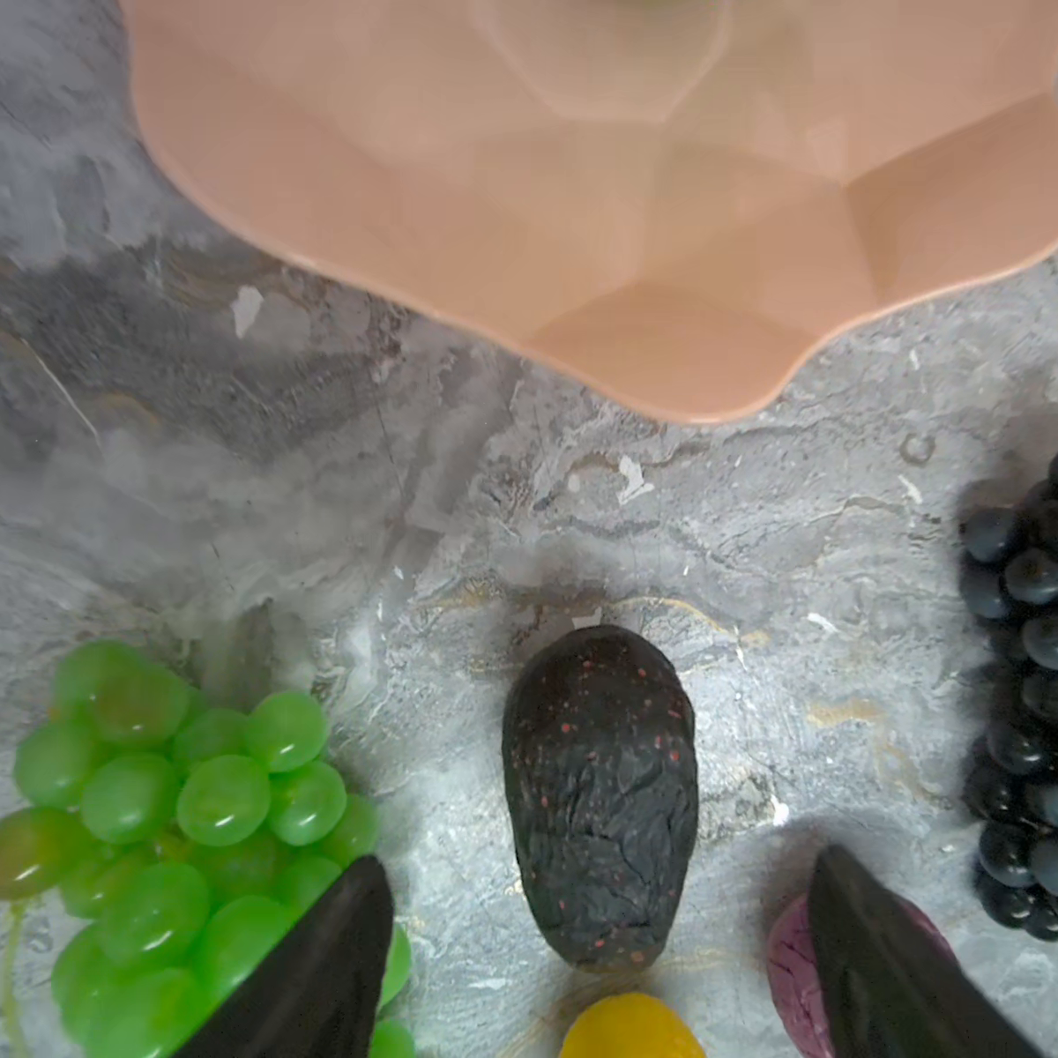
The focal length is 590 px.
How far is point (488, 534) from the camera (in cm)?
18.3
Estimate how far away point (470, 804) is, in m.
0.19
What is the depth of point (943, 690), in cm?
22.3
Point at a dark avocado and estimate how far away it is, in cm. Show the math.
Position in the image: (600, 762)
Opposite edges: (507, 803), (697, 792)
Size in pixels = √((697 - 507)² + (803 - 792)²) = 190 px
Actual size ≈ 4.8 cm
Distance = focal length · actual size / size in pixels = 590 · 4.8 / 190 = 14.9 cm
